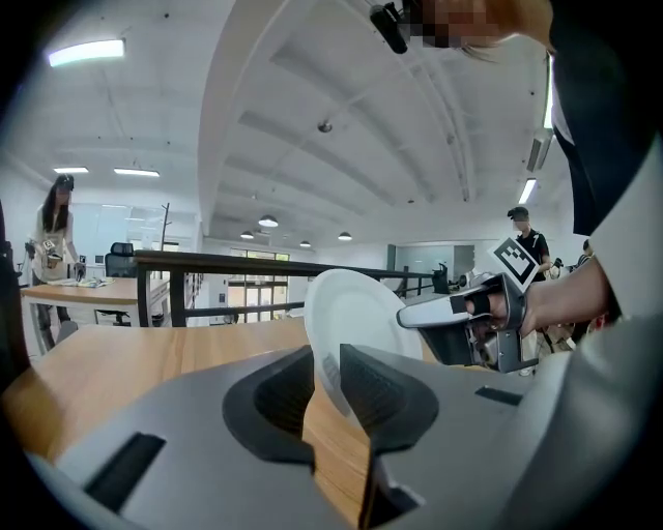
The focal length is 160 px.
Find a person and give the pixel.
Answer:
(51, 233)

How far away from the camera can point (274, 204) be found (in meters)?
5.389

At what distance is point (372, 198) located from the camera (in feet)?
16.911

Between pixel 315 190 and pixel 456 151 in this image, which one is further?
pixel 315 190

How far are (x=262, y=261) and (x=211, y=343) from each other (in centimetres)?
41.5

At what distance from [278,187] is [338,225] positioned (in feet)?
10.271

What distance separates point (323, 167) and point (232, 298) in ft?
22.515

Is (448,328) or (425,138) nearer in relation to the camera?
(448,328)

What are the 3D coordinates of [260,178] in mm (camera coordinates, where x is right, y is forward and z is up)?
(-1978, 3943, 2513)

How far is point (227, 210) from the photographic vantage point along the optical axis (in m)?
5.588

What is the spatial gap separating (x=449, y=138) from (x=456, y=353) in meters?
3.422

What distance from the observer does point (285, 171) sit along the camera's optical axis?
12.435 feet

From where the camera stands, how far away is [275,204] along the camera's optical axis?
5404mm

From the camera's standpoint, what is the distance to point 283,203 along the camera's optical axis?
5456 millimetres

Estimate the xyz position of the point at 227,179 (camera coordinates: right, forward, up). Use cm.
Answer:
(-300.7, 379.5, 255.1)

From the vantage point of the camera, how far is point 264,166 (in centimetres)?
352.4

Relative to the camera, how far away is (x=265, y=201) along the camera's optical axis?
5178 millimetres

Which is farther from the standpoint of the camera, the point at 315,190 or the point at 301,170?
the point at 315,190
